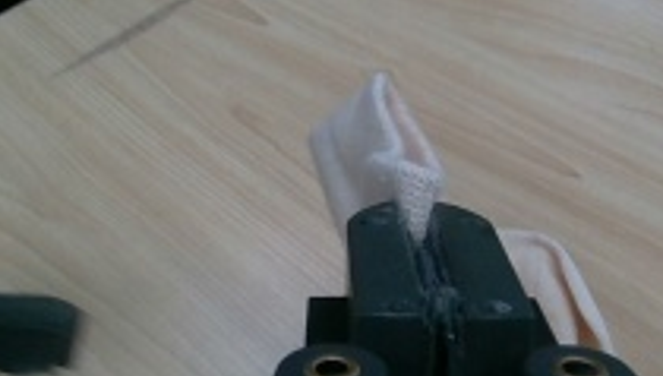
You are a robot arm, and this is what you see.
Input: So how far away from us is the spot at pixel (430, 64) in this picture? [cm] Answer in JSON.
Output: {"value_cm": 32.3}
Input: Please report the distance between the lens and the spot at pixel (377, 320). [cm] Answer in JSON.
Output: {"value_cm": 7.6}
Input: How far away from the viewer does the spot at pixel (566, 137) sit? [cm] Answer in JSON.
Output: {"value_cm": 28.5}
